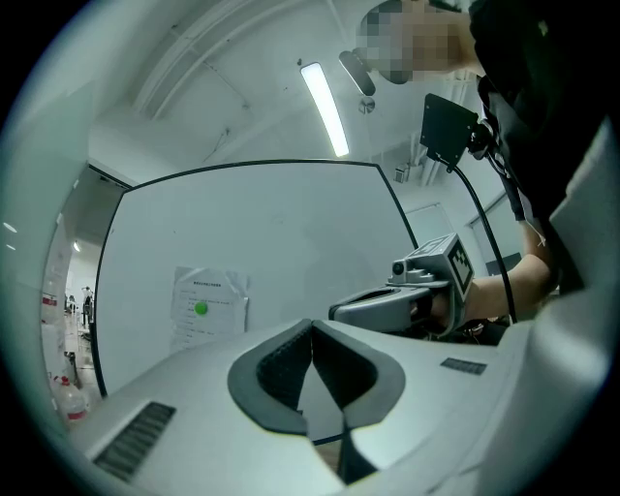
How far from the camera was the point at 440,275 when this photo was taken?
13.8 centimetres

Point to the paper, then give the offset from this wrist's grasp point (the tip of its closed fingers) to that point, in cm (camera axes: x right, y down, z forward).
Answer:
[208, 305], offset (-24.8, 8.5, 18.4)

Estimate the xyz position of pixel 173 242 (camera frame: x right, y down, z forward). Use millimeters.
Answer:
(-391, -14, 331)

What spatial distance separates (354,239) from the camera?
409 mm

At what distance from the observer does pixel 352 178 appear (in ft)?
1.656

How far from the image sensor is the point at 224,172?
1.444ft

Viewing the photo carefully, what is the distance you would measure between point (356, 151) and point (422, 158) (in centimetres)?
131.9

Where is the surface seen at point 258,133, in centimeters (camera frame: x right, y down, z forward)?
(-81.9, -181.1, 189.5)

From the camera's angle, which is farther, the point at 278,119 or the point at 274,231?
the point at 278,119

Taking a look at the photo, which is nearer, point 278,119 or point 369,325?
point 369,325

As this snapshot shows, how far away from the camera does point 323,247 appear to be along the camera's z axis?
0.387 m

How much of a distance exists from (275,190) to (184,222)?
0.981 ft

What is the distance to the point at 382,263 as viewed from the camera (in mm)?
394

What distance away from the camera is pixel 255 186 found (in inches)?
17.09

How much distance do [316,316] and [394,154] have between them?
3405mm

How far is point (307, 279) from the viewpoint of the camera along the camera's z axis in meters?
0.350

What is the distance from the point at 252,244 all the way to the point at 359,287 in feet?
0.980

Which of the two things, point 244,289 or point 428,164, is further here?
point 428,164
